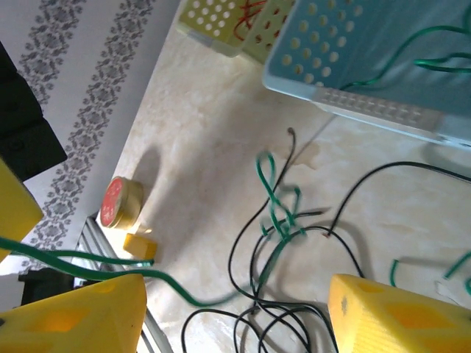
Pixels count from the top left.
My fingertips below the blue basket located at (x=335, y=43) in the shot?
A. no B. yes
B
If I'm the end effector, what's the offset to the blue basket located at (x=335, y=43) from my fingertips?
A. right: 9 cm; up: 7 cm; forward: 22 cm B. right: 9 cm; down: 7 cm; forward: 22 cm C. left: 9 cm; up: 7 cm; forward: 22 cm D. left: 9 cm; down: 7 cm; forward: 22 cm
A
